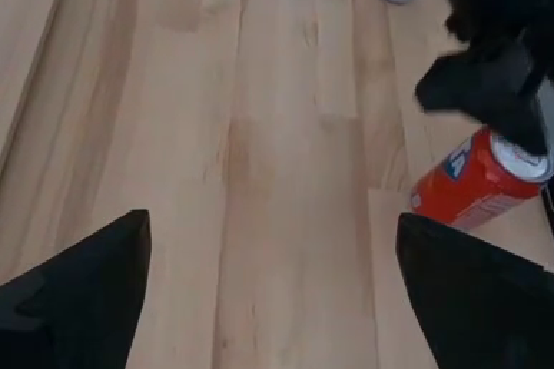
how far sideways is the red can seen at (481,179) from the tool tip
175 millimetres right
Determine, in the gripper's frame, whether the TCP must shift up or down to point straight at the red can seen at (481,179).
down
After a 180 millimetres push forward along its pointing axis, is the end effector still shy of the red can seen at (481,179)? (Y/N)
Y
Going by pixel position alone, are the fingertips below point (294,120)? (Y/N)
Y
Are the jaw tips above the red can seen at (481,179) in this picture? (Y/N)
N
